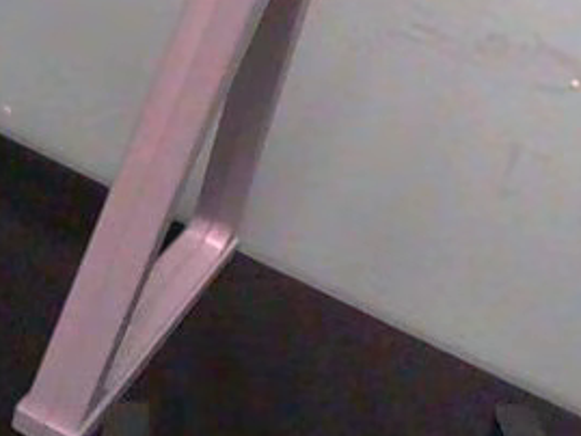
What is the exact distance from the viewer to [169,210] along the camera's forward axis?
27.6cm

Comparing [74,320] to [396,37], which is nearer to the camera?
[74,320]

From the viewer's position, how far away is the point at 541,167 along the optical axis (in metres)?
0.399

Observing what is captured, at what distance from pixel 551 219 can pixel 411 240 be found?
69 millimetres

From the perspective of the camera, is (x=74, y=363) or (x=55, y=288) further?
(x=55, y=288)

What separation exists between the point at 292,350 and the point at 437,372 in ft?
0.258

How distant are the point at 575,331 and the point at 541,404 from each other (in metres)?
0.041

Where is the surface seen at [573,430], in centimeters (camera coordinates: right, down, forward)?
(13.9, 10.4, 42.7)

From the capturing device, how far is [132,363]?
336 mm

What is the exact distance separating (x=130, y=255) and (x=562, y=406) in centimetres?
26.4

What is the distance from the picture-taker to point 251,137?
0.386m

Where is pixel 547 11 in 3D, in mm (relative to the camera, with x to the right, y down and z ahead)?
(113, -91, 371)

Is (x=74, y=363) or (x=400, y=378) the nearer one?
(x=74, y=363)

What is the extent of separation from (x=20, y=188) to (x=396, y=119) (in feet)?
0.625

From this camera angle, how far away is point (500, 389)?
434 millimetres

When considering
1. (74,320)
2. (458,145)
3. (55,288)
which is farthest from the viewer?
(458,145)

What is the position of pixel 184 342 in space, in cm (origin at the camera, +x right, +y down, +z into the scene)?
(-4.6, 5.4, 37.7)

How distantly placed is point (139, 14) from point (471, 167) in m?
0.181

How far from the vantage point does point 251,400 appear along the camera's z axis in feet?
1.184

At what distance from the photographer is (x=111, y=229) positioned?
27.9cm

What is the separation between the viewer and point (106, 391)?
0.318 m

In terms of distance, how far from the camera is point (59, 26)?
17.19 inches

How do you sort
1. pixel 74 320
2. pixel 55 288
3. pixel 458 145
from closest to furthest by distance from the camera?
1. pixel 74 320
2. pixel 55 288
3. pixel 458 145
